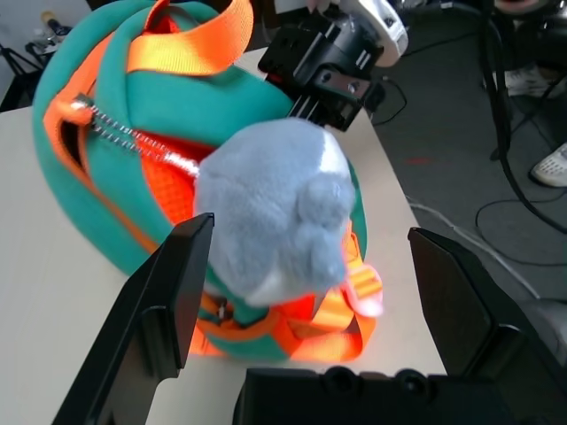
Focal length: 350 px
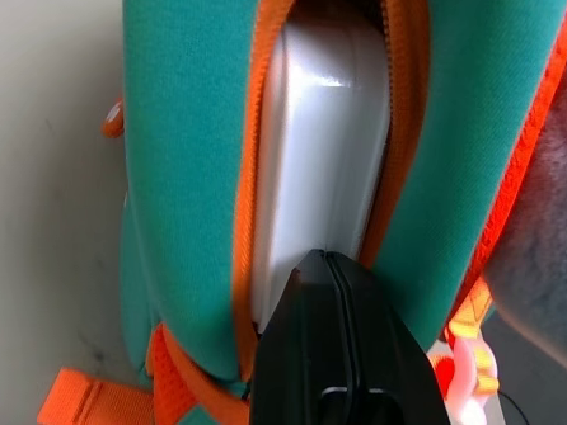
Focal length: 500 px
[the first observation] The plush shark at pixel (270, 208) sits 12 cm from the camera.
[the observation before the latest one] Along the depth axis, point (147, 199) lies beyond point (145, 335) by 7 cm.
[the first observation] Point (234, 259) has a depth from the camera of 13 cm.
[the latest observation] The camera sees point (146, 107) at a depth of 9 cm.
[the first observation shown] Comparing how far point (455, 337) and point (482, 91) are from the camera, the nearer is point (455, 337).
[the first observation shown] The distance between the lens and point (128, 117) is 14 cm.
